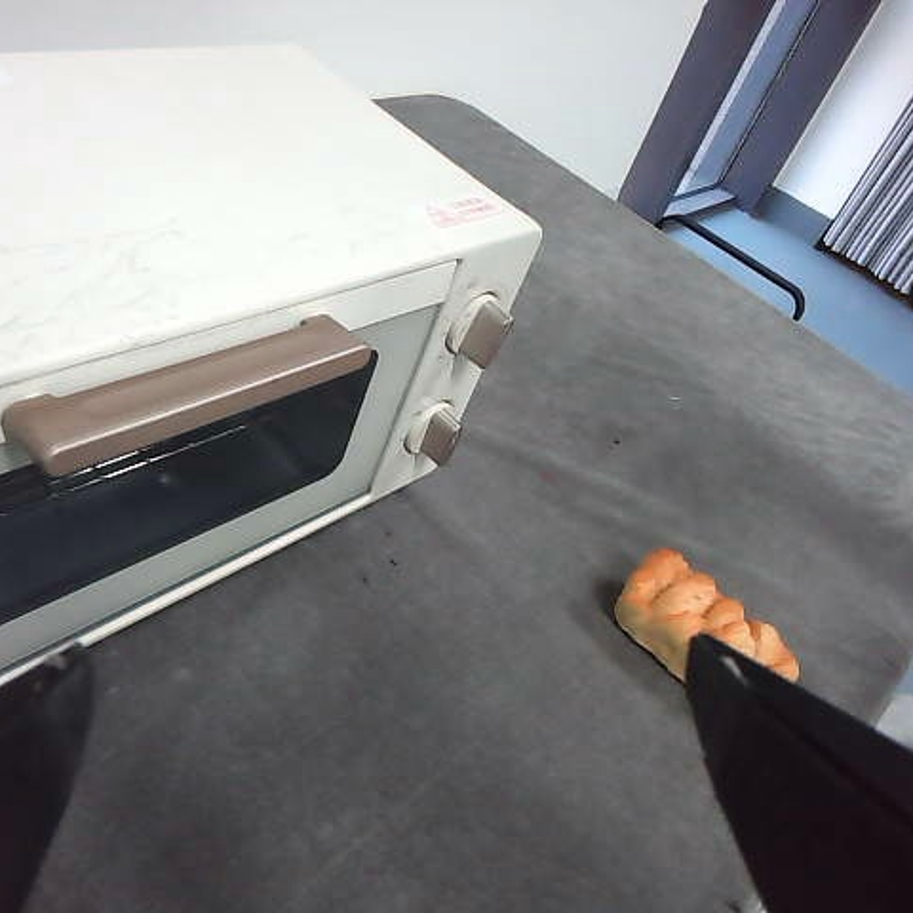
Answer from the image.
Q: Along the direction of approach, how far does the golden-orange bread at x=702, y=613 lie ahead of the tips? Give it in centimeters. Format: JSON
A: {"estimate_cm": 34.3}
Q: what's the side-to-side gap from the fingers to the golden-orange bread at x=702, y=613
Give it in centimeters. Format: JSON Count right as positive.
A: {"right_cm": 18.2}
